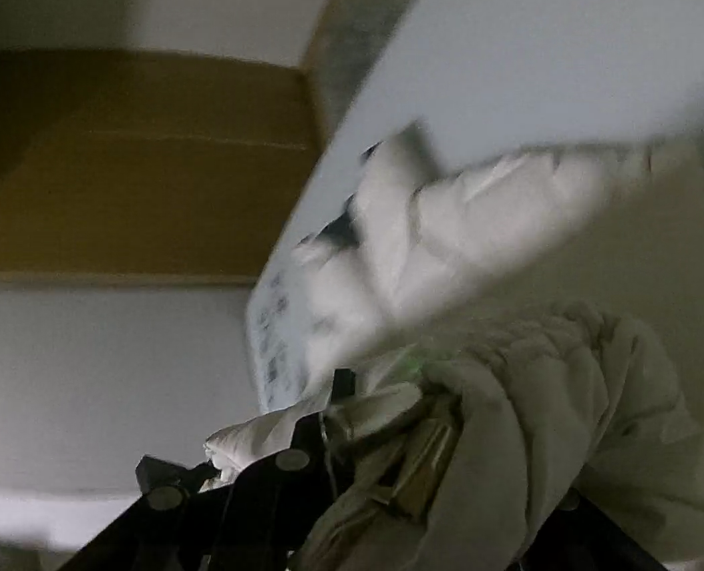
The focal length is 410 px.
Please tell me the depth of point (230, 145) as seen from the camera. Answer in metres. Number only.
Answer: 1.316
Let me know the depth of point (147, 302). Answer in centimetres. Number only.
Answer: 96.9
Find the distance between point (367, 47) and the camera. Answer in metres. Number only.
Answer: 1.180
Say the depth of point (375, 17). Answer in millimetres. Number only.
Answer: 1118
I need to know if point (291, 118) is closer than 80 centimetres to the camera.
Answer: No
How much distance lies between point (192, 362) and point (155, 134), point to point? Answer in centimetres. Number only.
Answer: 80.2
